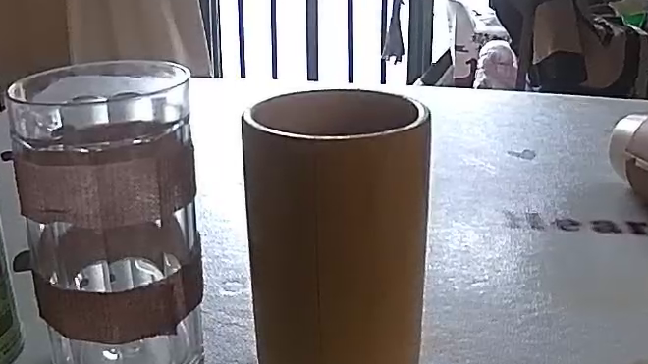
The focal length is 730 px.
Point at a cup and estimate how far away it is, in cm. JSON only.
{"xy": [332, 162], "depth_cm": 24.0}
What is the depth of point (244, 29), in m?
2.762
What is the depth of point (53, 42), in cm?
266.1
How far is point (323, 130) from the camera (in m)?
0.287
